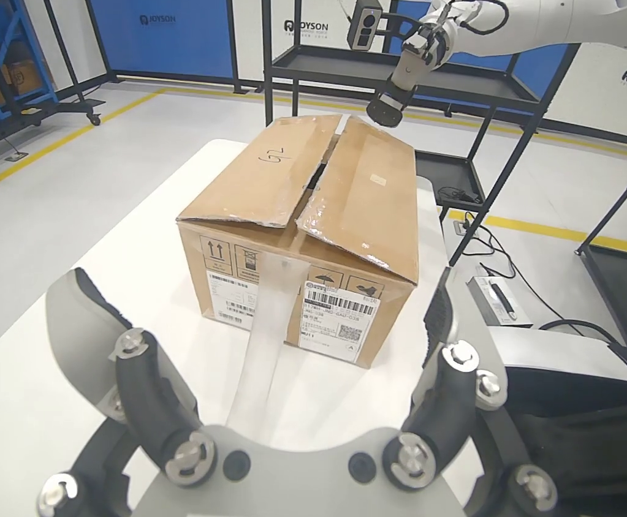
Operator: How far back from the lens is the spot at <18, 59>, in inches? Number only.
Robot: 85.3
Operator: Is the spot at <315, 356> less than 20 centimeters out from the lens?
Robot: No
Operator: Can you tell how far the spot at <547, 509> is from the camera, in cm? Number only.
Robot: 6.2
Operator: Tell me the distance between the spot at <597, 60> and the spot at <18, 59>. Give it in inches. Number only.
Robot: 190.9
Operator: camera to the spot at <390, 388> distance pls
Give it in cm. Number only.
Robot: 35.6
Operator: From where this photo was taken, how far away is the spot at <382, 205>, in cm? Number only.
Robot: 33.3
